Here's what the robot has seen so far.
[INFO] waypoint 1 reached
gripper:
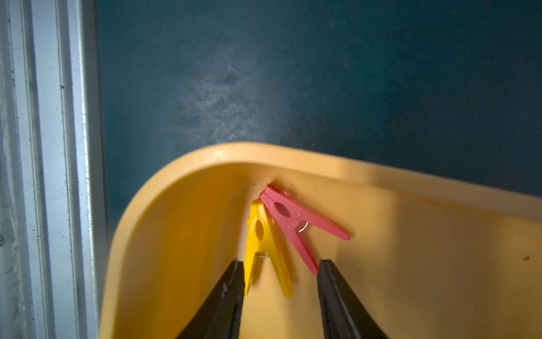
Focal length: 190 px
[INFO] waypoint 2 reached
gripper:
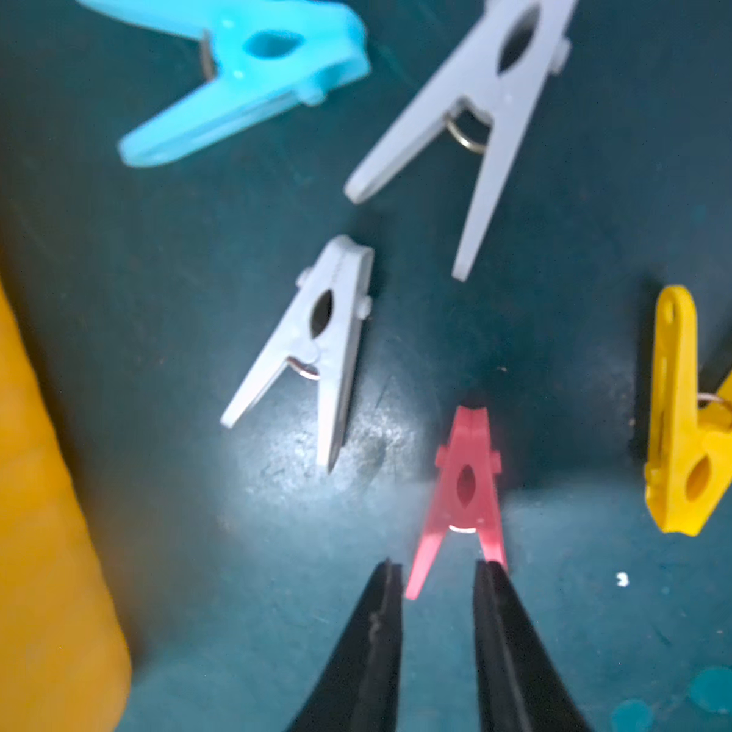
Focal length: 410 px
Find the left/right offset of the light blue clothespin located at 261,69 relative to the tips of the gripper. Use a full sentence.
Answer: The left/right displacement of the light blue clothespin located at 261,69 relative to the tool tip is 3.9 cm left.
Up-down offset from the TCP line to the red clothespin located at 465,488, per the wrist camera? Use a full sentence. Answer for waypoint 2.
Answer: In tool coordinates, the vertical delta from the gripper's pointing axis to the red clothespin located at 465,488 is 1.0 cm up.
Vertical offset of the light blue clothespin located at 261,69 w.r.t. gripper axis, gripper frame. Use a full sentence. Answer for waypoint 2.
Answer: In the gripper frame, the vertical correction needed to align with the light blue clothespin located at 261,69 is 10.1 cm up.
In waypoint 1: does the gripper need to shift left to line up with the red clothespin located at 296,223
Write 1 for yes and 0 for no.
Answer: 0
